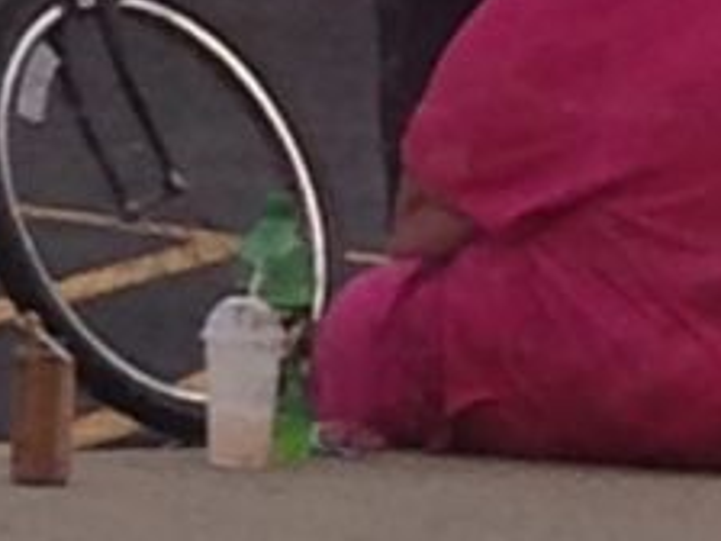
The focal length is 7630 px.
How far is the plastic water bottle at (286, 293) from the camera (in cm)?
1081.0
